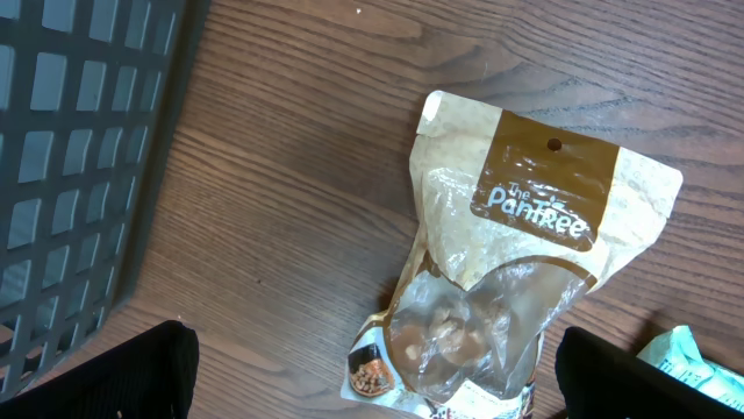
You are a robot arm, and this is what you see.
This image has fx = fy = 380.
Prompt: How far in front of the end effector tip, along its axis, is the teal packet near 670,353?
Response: 3.7 inches

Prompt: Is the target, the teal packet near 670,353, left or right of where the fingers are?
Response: Right

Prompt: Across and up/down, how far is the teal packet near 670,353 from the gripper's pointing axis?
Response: 7.1 inches right and 4.1 inches down

